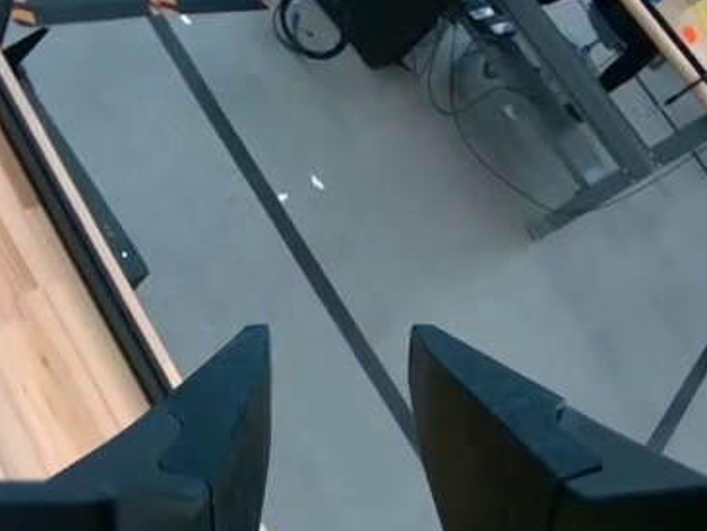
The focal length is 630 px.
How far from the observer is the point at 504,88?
313.6 cm

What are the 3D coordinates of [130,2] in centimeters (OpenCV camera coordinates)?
(-73.1, -86.1, 196.6)

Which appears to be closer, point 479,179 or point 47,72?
point 47,72

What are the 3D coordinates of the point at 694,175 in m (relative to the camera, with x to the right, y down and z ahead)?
(2.231, -0.601, 4.371)

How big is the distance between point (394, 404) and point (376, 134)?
107.3cm

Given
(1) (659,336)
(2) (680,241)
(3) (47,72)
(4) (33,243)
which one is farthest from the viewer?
(2) (680,241)

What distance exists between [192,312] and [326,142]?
35.88 inches

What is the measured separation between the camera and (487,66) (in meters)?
3.10

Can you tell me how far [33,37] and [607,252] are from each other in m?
2.78

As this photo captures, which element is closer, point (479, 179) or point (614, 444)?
point (614, 444)

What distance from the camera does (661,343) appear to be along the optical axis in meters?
3.05

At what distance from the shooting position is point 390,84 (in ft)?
8.76

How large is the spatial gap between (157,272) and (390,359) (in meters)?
0.77

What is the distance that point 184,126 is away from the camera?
1878 millimetres

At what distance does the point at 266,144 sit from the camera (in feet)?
6.75

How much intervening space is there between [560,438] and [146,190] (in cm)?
173.1

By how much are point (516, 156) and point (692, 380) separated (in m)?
1.30

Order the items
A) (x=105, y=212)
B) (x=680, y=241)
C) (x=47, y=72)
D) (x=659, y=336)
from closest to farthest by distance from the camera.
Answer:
(x=105, y=212) → (x=47, y=72) → (x=659, y=336) → (x=680, y=241)

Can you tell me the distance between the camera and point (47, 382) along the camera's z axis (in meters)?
0.52

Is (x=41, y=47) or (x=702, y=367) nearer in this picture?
(x=41, y=47)

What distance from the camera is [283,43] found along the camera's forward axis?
7.750 ft

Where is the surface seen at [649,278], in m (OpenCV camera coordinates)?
(1.453, 0.058, 3.283)

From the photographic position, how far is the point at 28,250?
0.55 metres
